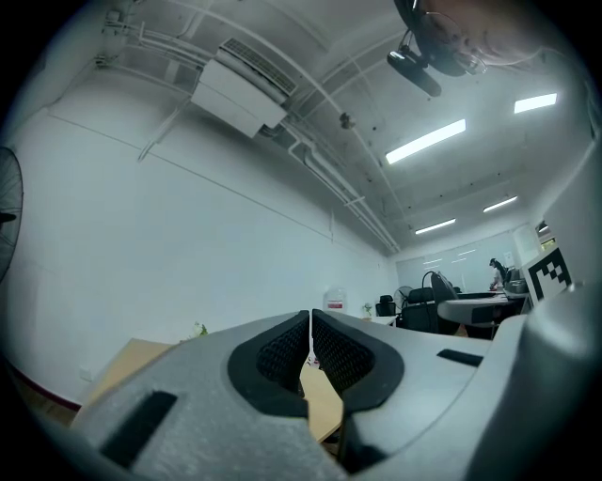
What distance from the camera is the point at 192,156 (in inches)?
41.70

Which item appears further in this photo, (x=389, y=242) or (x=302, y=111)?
(x=389, y=242)

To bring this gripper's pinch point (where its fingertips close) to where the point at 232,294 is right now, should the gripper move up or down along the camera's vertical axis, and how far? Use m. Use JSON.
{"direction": "down", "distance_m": 0.392}

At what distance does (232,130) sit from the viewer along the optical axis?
149.2 centimetres

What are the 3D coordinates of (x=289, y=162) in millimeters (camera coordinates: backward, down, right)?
(-2146, -1287, -239)

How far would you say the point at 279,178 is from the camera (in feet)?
6.14

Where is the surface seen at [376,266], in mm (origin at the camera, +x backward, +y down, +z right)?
(-3588, 711, 1983)

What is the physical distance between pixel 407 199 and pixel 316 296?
3.84 m

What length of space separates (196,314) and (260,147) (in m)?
2.09

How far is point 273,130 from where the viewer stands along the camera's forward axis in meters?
1.39

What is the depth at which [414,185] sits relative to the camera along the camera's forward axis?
9.745 feet

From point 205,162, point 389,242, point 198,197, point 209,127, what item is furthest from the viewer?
point 389,242

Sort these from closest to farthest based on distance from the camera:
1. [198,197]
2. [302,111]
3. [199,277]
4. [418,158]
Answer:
[199,277]
[198,197]
[302,111]
[418,158]

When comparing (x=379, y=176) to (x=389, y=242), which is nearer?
(x=379, y=176)

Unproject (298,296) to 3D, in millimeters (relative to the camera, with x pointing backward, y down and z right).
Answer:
(-1524, 630, -58)

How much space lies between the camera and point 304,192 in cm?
218.6

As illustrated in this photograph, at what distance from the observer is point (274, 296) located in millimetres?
1315

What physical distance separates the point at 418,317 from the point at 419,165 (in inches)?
119.58

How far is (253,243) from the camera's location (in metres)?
1.33

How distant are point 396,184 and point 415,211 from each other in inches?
64.71

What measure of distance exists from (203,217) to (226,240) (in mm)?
281

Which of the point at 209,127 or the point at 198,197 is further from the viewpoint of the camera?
the point at 209,127

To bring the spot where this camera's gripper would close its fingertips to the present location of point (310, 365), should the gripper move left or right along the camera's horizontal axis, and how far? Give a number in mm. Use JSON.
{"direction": "right", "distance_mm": 60}

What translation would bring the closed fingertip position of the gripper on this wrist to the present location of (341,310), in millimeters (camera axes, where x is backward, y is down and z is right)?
(-1499, 812, 459)

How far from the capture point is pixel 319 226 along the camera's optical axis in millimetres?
2192

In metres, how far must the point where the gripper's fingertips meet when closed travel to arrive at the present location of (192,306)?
1.15

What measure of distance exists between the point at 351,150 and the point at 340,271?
7.246 ft
